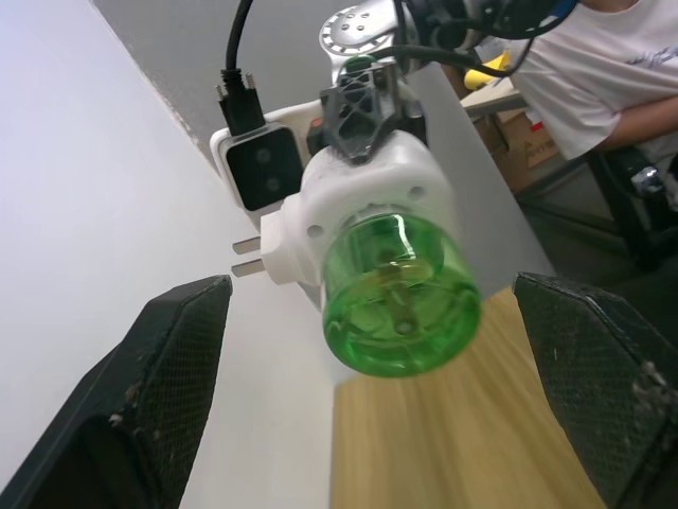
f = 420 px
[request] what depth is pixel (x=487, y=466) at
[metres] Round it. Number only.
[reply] 0.34
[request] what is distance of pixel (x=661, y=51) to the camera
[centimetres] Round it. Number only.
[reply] 78
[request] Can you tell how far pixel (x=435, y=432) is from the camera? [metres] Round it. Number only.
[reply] 0.41
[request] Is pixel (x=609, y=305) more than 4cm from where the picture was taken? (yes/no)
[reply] yes
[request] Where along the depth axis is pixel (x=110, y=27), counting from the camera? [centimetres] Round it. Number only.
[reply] 63
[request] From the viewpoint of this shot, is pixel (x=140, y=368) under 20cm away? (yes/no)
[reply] yes
